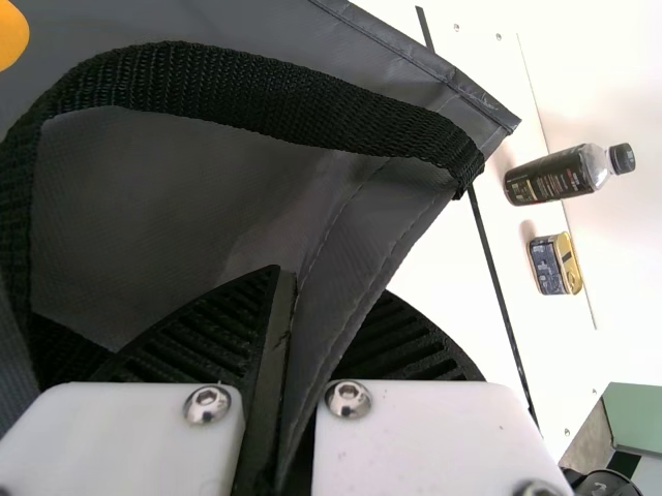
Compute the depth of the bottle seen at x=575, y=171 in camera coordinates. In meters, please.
0.559
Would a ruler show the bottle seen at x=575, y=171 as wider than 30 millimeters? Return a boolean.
true
